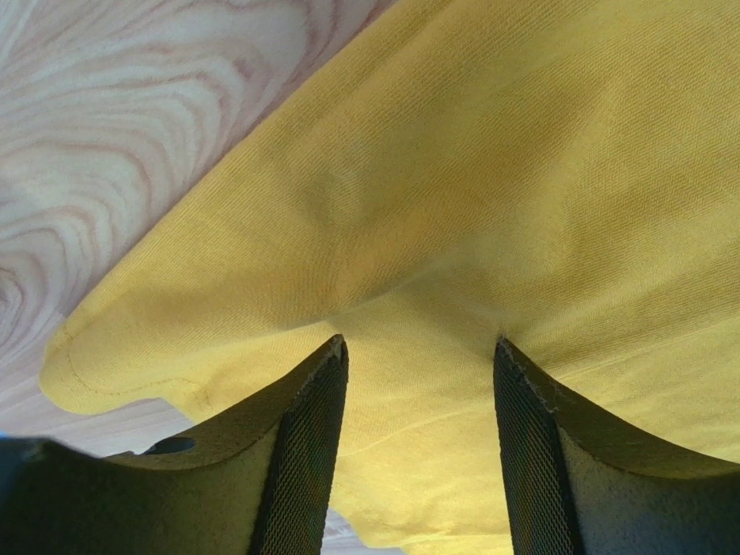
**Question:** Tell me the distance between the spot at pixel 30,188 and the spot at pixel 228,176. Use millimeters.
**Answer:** approx. 65 millimeters

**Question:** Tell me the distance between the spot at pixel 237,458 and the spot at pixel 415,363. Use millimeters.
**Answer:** approx. 95 millimeters

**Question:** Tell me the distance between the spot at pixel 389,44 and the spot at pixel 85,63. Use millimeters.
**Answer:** approx. 69 millimeters

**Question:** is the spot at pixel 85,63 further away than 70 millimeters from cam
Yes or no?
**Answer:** yes

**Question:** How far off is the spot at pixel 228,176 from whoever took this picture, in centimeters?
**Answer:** approx. 12.8 centimeters

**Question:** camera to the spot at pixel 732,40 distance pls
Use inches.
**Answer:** approx. 3.1 inches

